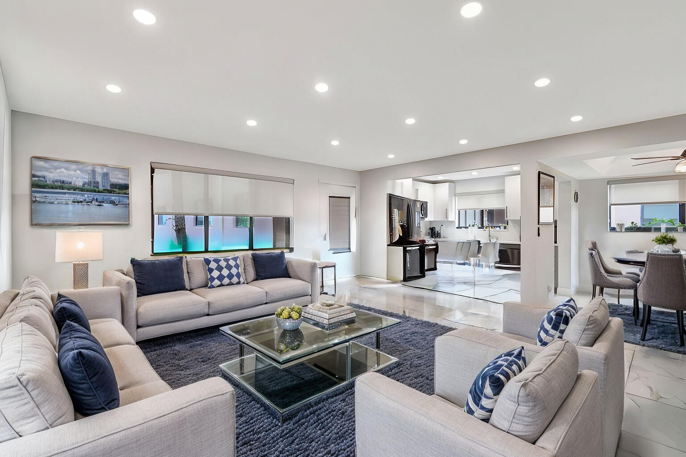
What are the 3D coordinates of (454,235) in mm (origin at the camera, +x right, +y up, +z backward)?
(3001, -198, -8766)

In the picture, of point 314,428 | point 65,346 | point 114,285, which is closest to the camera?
point 65,346

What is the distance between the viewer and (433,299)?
538cm

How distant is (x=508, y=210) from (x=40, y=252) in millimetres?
8006

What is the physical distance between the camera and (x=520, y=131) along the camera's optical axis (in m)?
4.39

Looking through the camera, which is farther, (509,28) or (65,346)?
(509,28)

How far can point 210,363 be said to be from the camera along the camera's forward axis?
2.87 meters

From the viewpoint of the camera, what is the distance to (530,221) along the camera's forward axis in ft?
16.0

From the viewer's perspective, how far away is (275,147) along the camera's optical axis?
17.3 ft

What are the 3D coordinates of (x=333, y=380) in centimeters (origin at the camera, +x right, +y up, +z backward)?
(-7, -116, -248)

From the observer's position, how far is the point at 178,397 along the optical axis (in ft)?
4.12

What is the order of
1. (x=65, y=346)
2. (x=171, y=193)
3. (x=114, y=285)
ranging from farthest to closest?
(x=171, y=193) > (x=114, y=285) > (x=65, y=346)

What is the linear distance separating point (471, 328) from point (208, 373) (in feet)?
6.86

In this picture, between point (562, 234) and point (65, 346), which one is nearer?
point (65, 346)

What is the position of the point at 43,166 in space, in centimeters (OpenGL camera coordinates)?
(-342, 71, -374)

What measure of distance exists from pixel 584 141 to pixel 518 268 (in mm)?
3369

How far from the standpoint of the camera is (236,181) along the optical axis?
546 cm

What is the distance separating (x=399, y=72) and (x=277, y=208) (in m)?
3.80

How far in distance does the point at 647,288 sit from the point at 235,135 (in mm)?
5295

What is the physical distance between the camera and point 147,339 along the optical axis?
338 cm

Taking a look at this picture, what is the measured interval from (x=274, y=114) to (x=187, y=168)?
196cm

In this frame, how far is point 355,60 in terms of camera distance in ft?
8.29

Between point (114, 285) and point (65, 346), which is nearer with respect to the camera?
point (65, 346)
